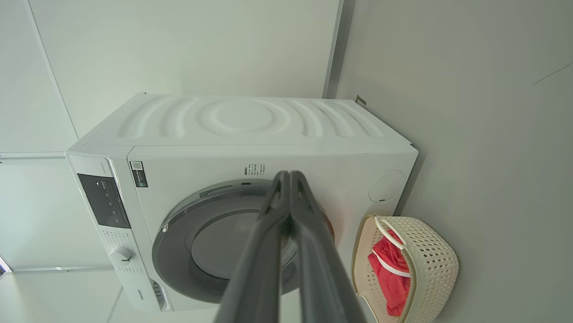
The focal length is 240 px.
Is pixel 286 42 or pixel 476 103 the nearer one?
pixel 476 103

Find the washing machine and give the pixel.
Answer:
[242,128]

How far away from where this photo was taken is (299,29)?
900mm

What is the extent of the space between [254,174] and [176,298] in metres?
0.49

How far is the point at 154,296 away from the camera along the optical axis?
26.32 inches

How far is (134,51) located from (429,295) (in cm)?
111.5

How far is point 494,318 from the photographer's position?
379mm

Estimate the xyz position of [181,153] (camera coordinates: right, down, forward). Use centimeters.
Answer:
(-21.7, -1.6, 48.9)

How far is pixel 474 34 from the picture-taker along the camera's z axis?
0.42m

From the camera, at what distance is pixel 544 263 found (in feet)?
1.02

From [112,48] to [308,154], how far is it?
2.758 ft

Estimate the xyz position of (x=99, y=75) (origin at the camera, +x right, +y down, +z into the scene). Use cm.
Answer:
(-69.5, -31.9, 87.1)

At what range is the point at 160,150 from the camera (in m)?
0.50

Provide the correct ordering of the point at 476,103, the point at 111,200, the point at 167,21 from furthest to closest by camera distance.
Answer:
the point at 167,21
the point at 111,200
the point at 476,103

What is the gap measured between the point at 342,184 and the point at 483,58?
334 millimetres

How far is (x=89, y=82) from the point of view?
876 millimetres

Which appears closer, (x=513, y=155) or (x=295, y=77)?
(x=513, y=155)

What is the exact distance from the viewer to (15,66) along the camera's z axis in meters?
0.81
